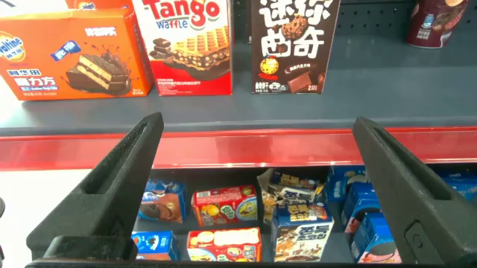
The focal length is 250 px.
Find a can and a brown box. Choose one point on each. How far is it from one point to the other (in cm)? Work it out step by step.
Can: at (436, 17), depth ≈ 40.0 cm
Brown box: at (294, 26), depth ≈ 26.8 cm
Difference in the image plane ≈ 26.7 cm
Depth difference = 40.0 - 26.8 = 13.2 cm
Straight-line distance = sqrt(difference in the image plane^2 + depth difference^2) = sqrt(26.7^2 + 13.2^2) = 29.8 cm
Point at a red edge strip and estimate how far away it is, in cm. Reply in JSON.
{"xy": [262, 147], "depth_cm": 27.2}
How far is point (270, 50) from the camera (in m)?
0.285
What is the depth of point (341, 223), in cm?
61.4
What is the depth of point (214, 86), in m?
0.312
